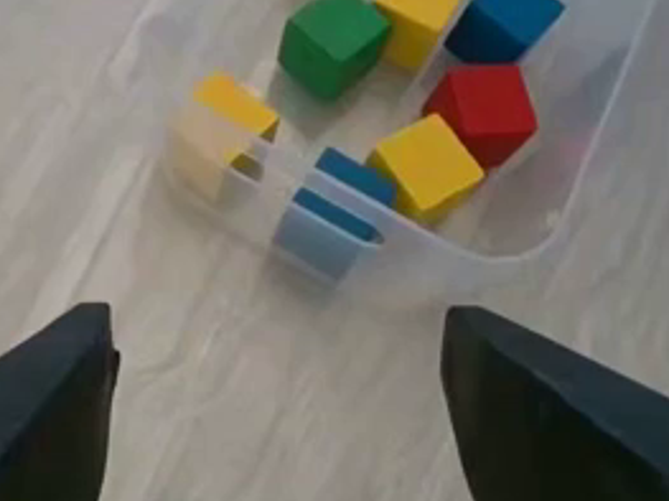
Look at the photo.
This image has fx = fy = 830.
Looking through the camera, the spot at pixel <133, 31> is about 33.6 centimetres away.
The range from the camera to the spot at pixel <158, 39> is 33.7 centimetres.
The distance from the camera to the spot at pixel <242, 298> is 30.2 centimetres.
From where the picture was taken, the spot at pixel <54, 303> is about 28.4 centimetres away.
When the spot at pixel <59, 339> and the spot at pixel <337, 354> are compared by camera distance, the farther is the spot at pixel <337, 354>.
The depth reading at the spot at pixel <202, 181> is 29.8 centimetres.
